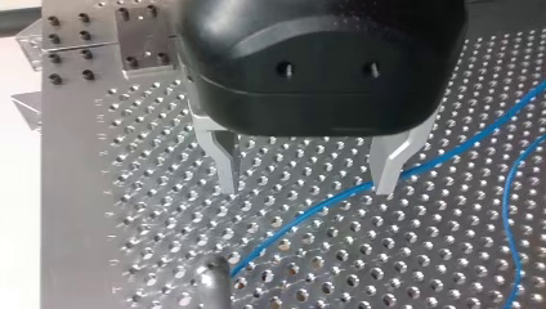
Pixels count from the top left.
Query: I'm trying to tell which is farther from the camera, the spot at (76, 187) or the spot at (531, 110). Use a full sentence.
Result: Checking the spot at (76, 187) against the spot at (531, 110), the farther from the camera turns out to be the spot at (531, 110).
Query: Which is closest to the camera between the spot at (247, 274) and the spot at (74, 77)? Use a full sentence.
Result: Measured from the camera, the closer of the spot at (247, 274) and the spot at (74, 77) is the spot at (247, 274).
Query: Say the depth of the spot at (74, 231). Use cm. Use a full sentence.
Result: Seen from the camera, the spot at (74, 231) lies at a depth of 29.3 cm.
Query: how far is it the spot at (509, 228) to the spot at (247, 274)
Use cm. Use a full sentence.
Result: A string stretched from the spot at (509, 228) to the spot at (247, 274) would measure 21.7 cm.
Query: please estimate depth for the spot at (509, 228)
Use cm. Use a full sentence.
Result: The spot at (509, 228) lies at roughly 32.3 cm from the camera.
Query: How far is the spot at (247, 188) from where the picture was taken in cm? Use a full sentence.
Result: The spot at (247, 188) sits 32.6 cm from the camera.
